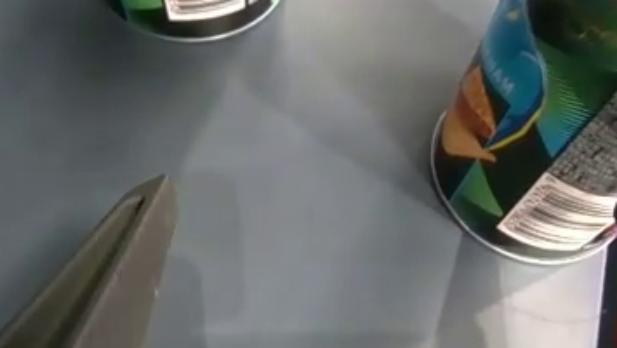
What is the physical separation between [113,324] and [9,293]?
0.258 feet

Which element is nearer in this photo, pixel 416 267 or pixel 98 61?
pixel 416 267

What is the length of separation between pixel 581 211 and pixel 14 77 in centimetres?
17.4

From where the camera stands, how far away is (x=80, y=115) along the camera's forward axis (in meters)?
0.19

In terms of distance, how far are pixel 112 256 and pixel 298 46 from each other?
0.390 feet

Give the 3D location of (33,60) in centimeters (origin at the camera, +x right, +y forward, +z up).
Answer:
(-8.7, 19.5, 3.6)

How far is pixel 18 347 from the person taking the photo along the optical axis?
0.08 meters

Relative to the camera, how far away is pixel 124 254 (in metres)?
0.10

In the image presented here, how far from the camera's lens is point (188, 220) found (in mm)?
169

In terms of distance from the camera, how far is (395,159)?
0.18 m

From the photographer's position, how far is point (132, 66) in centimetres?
19.4

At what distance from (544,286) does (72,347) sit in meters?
0.13

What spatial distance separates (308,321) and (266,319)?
0.01 meters

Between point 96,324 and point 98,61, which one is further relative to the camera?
point 98,61

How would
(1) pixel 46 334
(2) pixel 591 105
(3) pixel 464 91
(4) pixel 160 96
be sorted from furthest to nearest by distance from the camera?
1. (4) pixel 160 96
2. (3) pixel 464 91
3. (2) pixel 591 105
4. (1) pixel 46 334

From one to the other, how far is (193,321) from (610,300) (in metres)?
0.12

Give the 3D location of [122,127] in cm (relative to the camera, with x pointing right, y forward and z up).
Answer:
(-5.7, 18.4, 1.4)

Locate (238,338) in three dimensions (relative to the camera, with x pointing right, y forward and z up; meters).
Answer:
(-0.018, 0.152, -0.044)

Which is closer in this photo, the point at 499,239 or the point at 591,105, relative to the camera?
the point at 591,105

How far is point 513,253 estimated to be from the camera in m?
0.16

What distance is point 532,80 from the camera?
12.2cm

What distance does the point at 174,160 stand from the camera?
0.586ft

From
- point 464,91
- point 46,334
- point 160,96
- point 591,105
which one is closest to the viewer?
point 46,334
